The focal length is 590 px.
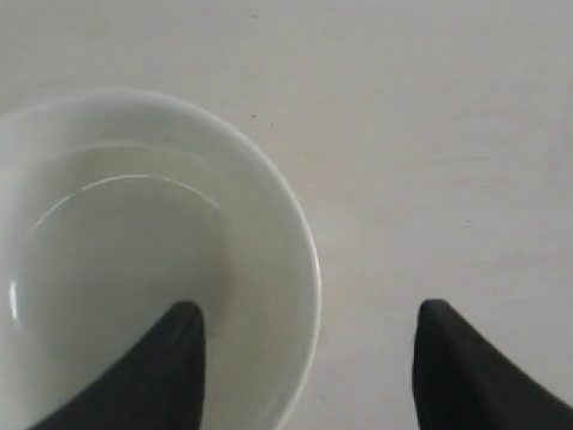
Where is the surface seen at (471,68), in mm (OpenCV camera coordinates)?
(76, -60, 239)

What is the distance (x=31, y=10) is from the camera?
0.236 metres

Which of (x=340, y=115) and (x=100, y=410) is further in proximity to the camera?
(x=340, y=115)

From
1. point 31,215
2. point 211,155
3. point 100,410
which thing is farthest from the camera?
point 31,215

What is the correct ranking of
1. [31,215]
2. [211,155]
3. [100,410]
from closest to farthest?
[100,410], [211,155], [31,215]

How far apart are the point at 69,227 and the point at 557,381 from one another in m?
0.200

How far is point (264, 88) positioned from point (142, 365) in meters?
0.164

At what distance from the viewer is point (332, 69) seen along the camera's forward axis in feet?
0.780

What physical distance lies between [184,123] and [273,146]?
0.061m

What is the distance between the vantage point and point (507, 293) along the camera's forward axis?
0.783ft

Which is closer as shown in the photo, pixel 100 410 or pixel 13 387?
pixel 100 410

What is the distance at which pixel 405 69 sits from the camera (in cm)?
23.8

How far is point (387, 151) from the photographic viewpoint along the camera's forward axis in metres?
0.238

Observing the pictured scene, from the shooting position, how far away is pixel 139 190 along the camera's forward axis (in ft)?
0.744

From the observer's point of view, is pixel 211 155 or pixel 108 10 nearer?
pixel 211 155

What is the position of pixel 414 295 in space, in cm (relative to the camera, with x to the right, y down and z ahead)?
(5.1, 3.2, 23.8)

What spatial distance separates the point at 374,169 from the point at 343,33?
57 millimetres

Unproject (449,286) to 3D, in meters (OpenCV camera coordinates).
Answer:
(0.066, 0.029, 0.238)

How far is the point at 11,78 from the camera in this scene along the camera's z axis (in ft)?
0.772

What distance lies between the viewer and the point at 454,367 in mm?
93

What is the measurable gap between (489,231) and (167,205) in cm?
12.8

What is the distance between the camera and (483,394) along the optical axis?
83 millimetres

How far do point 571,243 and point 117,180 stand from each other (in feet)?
0.594
